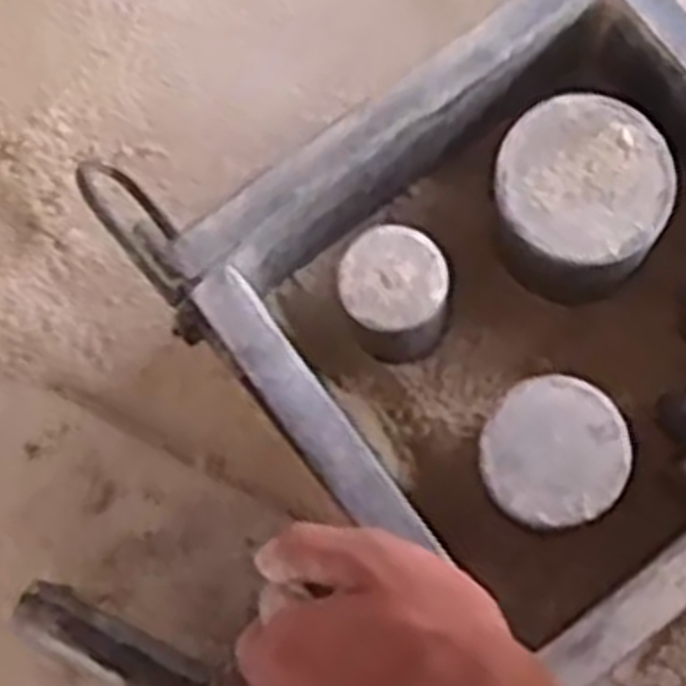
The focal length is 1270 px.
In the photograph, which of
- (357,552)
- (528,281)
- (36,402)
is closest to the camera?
(357,552)

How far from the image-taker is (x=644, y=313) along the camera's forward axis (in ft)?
1.87

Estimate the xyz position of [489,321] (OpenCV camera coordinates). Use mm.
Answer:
(67, -10, 580)

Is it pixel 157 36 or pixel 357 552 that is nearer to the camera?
pixel 357 552

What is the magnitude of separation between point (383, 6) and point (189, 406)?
0.768 ft

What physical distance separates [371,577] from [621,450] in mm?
110

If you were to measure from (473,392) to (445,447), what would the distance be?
0.03 meters

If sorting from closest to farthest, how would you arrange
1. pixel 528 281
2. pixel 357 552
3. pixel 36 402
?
pixel 357 552
pixel 528 281
pixel 36 402

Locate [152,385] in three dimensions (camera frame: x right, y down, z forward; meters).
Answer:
(-0.092, 0.020, 0.647)

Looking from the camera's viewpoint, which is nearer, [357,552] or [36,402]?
[357,552]

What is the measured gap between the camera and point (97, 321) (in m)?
0.65

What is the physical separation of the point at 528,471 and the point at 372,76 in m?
0.26

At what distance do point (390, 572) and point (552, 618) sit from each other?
11.1cm

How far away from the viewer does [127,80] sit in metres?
0.68

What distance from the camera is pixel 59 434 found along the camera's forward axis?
644 mm

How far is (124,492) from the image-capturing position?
64.2cm

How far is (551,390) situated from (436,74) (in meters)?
0.14

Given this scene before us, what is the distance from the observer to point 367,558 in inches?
18.51

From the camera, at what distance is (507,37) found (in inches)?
20.95

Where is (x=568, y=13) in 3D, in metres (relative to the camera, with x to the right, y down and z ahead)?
(0.097, -0.142, 0.533)

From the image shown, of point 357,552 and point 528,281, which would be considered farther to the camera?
point 528,281

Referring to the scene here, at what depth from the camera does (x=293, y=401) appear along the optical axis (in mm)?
512

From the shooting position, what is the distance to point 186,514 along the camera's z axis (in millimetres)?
638
